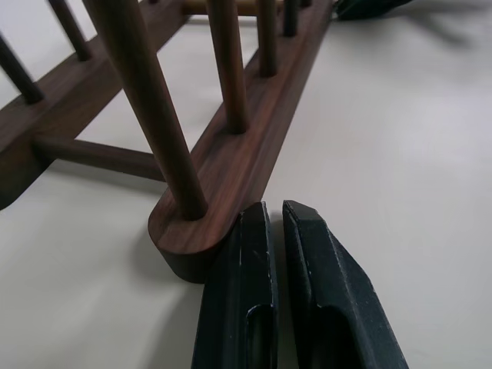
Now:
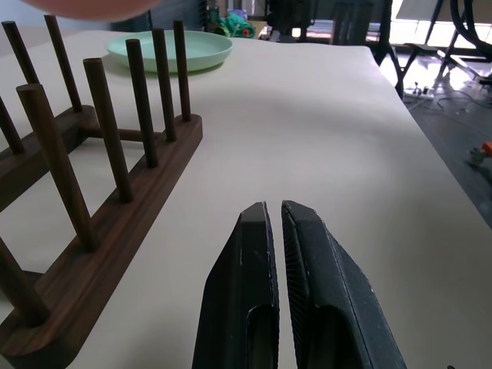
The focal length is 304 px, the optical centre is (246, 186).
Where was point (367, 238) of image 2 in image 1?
out of view
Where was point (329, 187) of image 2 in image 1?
[485, 78]
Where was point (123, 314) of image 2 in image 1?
hidden
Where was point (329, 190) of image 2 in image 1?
[486, 82]
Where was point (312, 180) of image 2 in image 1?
[458, 69]
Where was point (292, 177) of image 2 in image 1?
[428, 66]
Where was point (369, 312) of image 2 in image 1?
on the gripper
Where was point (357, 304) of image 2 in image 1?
on the gripper
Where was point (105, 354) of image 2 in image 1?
hidden
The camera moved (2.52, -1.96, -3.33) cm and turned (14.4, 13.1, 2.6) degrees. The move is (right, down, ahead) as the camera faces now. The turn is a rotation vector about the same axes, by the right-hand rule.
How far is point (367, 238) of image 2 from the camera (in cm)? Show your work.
Same point in image 1: out of view, so can't triangulate
Estimated depth ≈ 19.3 cm
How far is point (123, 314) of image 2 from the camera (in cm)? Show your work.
Same point in image 1: hidden, so can't triangulate
Estimated depth ≈ 14.7 cm
